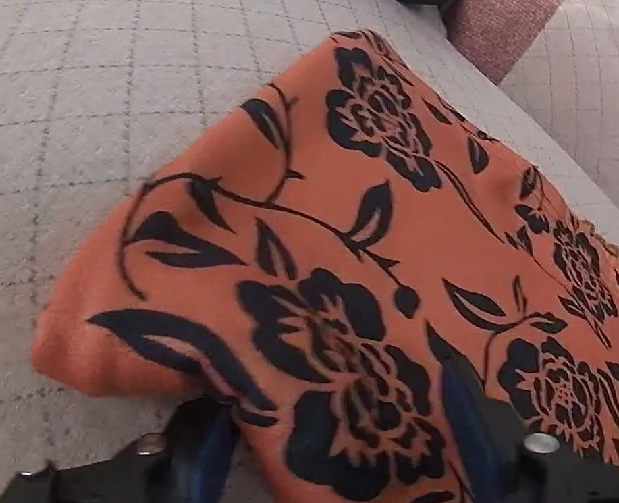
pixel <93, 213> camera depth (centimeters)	12.6
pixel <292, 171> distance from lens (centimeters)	13.9
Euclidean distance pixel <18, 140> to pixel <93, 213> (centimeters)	4.7
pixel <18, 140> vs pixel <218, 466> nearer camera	pixel <218, 466>
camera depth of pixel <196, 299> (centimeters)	9.2
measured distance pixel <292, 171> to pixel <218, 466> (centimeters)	9.5
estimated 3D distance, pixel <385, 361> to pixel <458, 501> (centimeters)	4.7
